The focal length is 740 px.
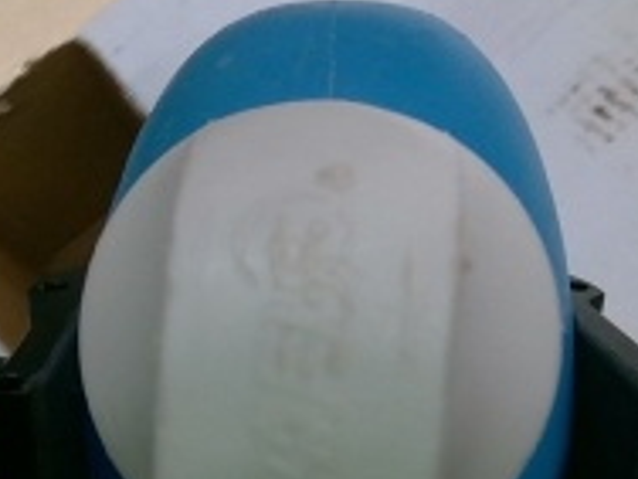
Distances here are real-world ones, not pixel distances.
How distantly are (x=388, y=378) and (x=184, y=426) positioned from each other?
0.73 inches

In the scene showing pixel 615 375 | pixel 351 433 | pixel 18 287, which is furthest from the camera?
pixel 18 287

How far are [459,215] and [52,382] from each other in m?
0.046

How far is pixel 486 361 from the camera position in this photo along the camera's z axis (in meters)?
0.070

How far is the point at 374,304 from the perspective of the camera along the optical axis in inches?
2.56

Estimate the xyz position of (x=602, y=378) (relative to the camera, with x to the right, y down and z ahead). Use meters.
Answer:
(0.032, 0.016, 0.087)

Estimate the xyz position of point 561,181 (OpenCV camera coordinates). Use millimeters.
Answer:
(140, -32, 451)

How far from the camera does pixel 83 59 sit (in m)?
0.319

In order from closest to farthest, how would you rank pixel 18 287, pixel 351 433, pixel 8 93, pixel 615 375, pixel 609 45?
1. pixel 351 433
2. pixel 615 375
3. pixel 8 93
4. pixel 18 287
5. pixel 609 45

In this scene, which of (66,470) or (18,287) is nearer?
(66,470)

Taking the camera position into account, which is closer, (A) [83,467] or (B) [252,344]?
(B) [252,344]

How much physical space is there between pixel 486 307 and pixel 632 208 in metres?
0.410

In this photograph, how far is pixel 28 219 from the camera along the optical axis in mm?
386

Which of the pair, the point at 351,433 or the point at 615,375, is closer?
the point at 351,433

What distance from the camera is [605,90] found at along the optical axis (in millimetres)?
464

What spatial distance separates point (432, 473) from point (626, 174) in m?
0.425

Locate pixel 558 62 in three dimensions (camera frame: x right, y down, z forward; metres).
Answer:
(0.142, -0.105, 0.469)

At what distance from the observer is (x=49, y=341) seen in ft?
0.275

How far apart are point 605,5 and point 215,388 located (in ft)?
1.560

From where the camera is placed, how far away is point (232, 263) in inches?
2.57

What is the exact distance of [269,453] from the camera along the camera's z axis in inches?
2.52

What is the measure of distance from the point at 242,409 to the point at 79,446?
0.105ft

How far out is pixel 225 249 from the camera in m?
0.066
